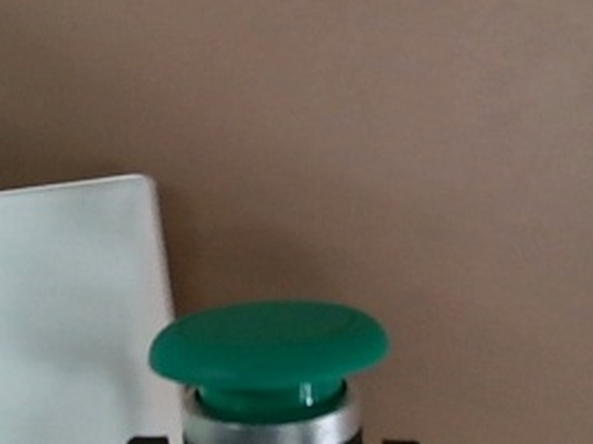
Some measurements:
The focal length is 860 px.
The camera sees pixel 531,431 at a depth of 45.5 cm.
The camera sees pixel 420,43 at a depth of 43.3 cm.
The camera sees the green-capped button seen at 269,376 at a depth of 13.6 cm.
The camera sees pixel 16,327 at a depth of 40.6 cm.
The camera sees pixel 389,78 at a depth of 43.8 cm.
The camera sees pixel 312,134 at a depth of 44.6 cm.
Looking through the camera, pixel 347,223 is about 45.1 cm away.
In this image, the depth of pixel 365,92 is roughly 44.0 cm.
